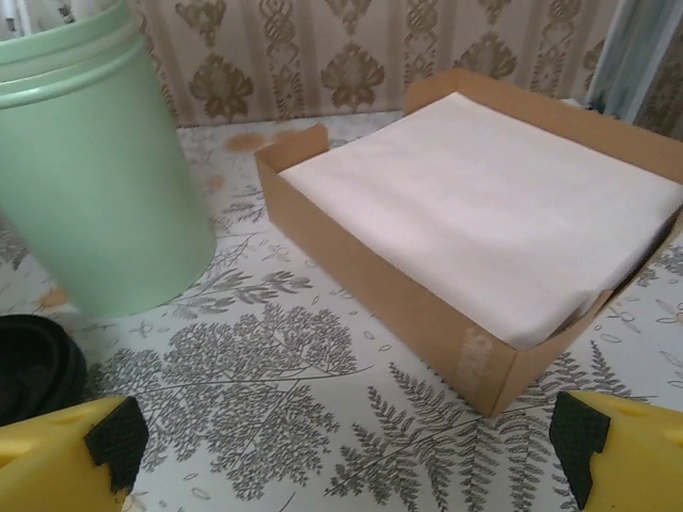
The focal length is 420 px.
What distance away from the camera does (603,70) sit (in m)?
0.443

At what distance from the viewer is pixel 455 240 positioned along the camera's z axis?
0.224 m

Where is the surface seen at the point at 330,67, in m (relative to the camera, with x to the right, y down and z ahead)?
(-0.015, -0.199, 0.439)

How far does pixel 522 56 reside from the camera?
0.439m

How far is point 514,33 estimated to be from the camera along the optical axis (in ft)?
1.390

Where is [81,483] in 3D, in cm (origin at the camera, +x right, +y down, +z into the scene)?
(-4.6, 4.0, 7.3)

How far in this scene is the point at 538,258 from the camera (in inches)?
8.27

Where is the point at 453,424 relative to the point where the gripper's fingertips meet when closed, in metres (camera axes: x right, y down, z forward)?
(0.051, 0.045, 0.106)

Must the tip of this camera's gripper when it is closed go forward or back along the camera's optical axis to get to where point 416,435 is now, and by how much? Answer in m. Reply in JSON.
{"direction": "forward", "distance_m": 0.103}

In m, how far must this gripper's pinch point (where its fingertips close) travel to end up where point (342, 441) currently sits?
0.116

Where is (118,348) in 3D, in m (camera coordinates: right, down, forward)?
(-0.131, 0.054, 0.241)

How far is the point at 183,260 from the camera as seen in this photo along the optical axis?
25.8cm

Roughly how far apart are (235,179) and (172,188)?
0.127 metres

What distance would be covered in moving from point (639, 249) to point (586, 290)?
0.056 metres

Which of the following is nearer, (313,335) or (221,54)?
(313,335)

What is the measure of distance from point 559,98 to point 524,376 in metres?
0.410

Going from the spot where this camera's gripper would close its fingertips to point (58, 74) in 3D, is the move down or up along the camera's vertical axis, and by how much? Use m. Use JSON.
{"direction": "up", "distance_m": 0.109}

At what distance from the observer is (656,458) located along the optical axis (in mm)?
65

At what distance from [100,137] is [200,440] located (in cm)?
15.0

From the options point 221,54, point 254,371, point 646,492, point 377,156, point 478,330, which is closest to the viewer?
point 646,492

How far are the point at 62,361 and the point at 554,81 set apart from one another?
0.515m

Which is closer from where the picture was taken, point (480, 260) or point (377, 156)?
point (480, 260)

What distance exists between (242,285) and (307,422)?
10.4 centimetres

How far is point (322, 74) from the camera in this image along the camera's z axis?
1.453ft

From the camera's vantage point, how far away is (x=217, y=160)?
0.385 m

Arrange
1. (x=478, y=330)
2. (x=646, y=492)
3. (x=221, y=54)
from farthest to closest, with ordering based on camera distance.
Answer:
(x=221, y=54) > (x=478, y=330) > (x=646, y=492)

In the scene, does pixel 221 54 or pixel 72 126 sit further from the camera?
pixel 221 54
